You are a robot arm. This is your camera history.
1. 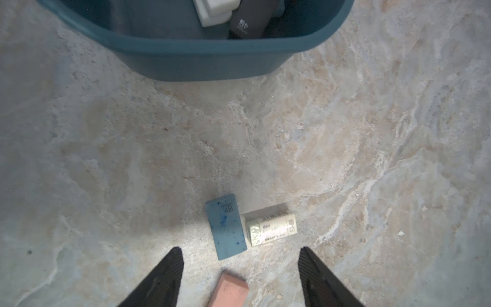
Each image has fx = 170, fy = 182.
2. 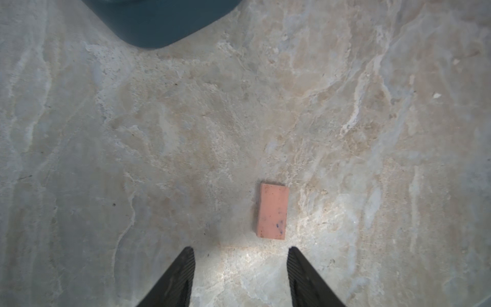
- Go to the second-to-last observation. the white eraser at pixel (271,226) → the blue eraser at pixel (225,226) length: 3.9cm
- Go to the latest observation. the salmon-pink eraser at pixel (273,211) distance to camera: 15.2cm
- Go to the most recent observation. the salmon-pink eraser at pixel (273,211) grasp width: 2.6cm
